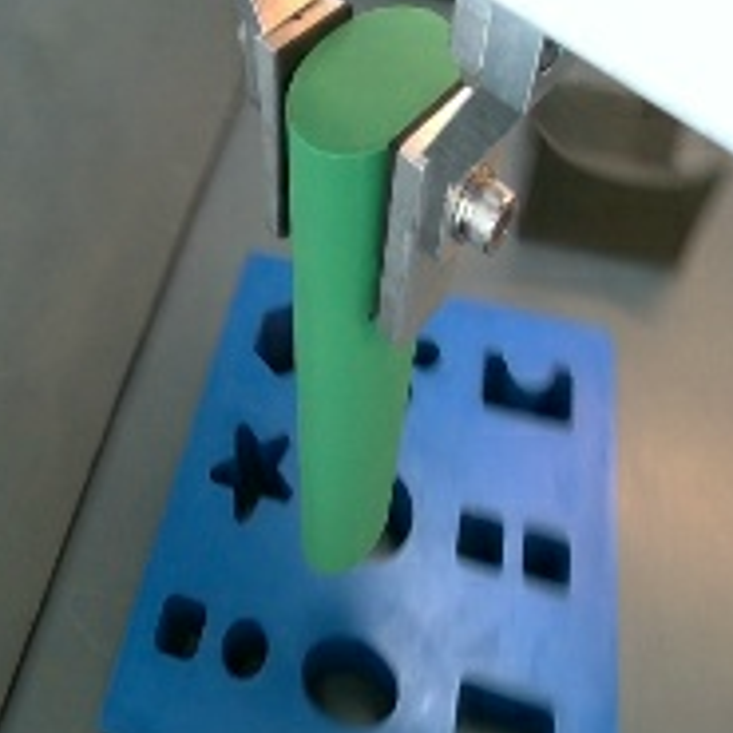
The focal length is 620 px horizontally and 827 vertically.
For this image, is point 128,366 less than 170mm away from the camera?
No
how far is point 128,366 from point 374,267 in real life
Roughly is fine.
321mm
Report the depth value at point 259,227. Roughly is fine.
476mm
